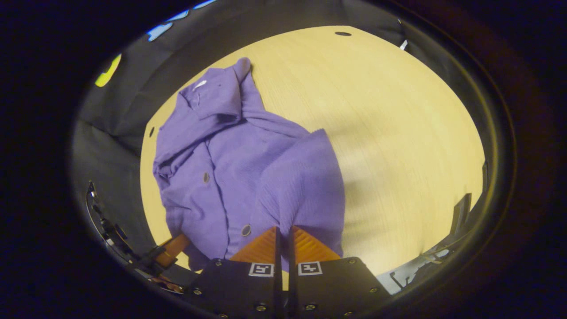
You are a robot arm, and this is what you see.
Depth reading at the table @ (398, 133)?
13.5 cm
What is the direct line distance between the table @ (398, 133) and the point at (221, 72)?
41.7 cm
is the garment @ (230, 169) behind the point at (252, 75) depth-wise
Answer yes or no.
no
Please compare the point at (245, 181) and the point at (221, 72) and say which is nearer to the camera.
the point at (245, 181)
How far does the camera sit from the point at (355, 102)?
16.1 cm
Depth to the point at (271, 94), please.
21.5 cm
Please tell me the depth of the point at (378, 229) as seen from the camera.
13.0 cm
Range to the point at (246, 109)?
21.0 cm
